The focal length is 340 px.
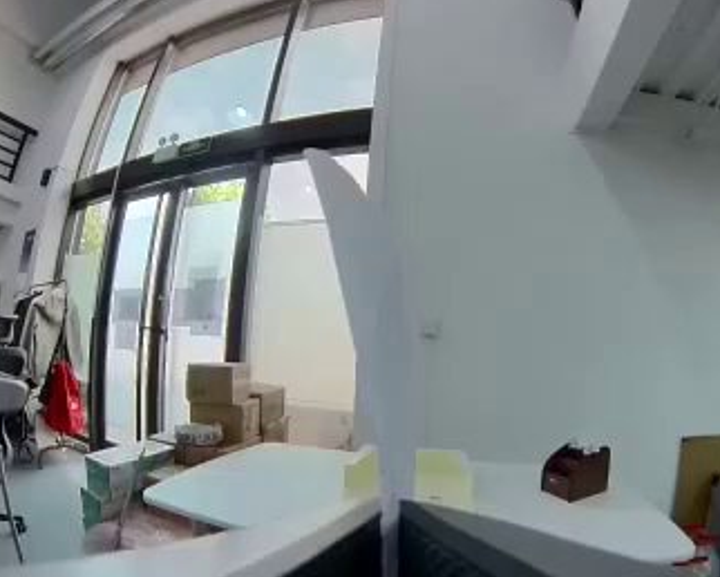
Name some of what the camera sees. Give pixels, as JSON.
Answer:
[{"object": "sheet", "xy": [372, 329]}]

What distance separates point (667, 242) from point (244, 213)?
2.659m

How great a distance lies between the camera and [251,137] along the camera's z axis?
252.2 centimetres

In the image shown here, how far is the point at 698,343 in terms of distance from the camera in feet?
3.989

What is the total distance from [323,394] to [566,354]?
56.27 inches

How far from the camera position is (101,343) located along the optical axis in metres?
2.692

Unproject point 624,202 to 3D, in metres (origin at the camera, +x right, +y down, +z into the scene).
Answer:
(1.370, -0.497, 1.468)

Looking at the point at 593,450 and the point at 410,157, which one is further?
the point at 410,157

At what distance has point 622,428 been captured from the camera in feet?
4.117

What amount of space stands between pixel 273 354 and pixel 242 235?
87.8 centimetres

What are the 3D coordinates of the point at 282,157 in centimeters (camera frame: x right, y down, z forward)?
(-58.5, -98.9, 250.8)

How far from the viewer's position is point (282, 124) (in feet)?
8.083

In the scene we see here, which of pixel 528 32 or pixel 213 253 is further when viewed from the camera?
pixel 213 253

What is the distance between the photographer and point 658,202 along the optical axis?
141.4cm

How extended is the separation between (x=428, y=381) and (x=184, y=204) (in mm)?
2421

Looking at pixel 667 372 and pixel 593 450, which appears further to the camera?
pixel 667 372

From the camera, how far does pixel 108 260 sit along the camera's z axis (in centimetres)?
284.6

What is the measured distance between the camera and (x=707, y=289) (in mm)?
1250
